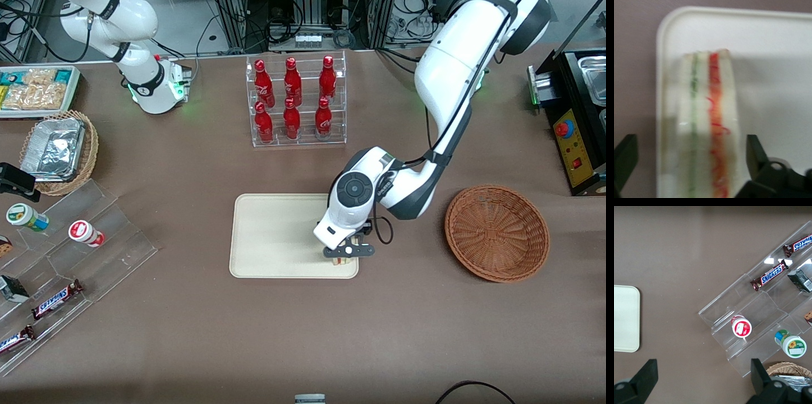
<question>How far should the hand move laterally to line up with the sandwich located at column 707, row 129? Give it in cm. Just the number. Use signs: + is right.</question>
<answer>1.1</answer>
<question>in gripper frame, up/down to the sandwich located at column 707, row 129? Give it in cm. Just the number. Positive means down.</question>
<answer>-0.7</answer>
